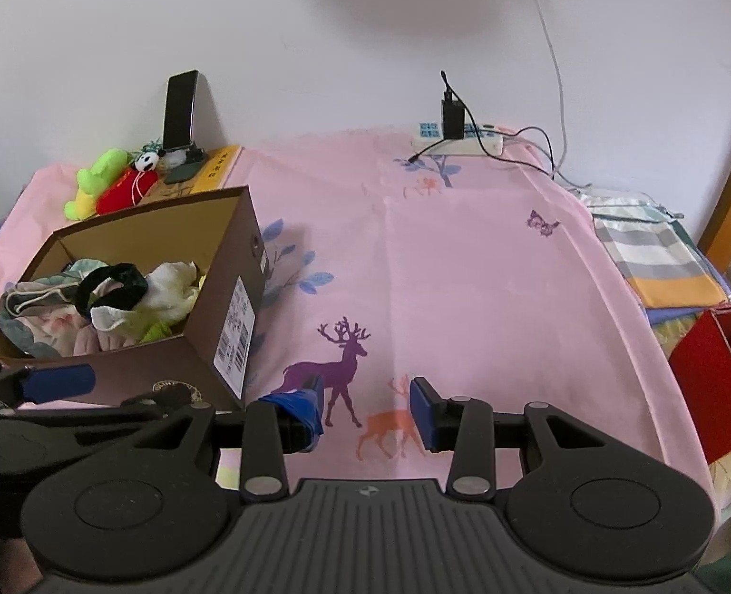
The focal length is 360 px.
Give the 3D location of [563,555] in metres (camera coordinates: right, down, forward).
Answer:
(0.032, 0.041, 0.039)

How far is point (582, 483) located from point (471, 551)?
29mm

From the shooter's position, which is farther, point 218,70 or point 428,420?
point 218,70

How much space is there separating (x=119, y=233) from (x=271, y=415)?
0.41 meters

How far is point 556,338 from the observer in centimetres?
31.1

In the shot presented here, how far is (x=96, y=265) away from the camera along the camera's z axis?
382 mm

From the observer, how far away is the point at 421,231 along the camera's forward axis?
0.43m

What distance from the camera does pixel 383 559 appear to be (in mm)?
44

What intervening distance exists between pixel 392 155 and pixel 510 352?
0.41 metres

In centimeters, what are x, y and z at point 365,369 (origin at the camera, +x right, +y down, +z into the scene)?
(0.0, 6.4, 31.0)

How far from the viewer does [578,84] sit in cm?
55.8

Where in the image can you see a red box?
(708, 381)

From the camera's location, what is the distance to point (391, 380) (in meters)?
0.30

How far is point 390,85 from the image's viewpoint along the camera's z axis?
59.0cm

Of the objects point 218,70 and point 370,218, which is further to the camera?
point 218,70

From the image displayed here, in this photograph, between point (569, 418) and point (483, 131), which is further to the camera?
point (483, 131)

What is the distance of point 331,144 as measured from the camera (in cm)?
62.4

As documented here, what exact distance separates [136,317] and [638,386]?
483 millimetres
